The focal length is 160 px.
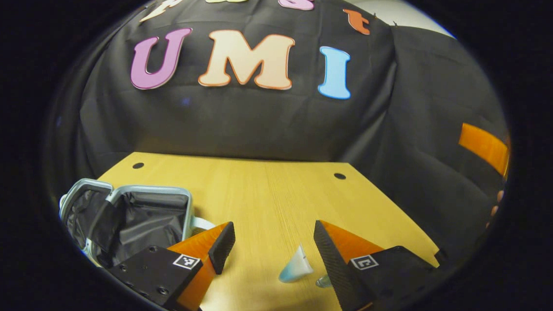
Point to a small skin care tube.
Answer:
[296, 266]

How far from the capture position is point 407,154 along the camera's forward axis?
57.8 centimetres

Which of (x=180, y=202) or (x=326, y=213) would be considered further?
(x=326, y=213)

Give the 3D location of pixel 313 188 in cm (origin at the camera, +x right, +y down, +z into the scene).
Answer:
(12.3, 12.4, 50.1)

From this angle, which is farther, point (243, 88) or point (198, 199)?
point (243, 88)

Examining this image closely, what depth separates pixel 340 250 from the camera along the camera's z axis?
82 millimetres

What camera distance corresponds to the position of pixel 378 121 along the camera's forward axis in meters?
0.694

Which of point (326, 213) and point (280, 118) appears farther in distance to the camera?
point (280, 118)

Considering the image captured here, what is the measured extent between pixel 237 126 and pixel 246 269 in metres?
0.533

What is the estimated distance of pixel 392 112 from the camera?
0.641 meters

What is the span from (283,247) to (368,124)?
74.4cm

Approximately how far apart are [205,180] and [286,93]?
1.518 feet

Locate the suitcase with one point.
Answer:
(130, 217)

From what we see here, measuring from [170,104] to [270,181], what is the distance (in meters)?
0.509

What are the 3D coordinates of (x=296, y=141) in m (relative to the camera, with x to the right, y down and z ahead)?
(0.087, -0.067, 0.662)

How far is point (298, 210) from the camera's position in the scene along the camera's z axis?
15.29 inches

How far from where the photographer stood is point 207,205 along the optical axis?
359mm

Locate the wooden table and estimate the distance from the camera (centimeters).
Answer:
(266, 195), 44.0 centimeters

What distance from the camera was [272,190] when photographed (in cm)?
46.6

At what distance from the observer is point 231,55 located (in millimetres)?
441
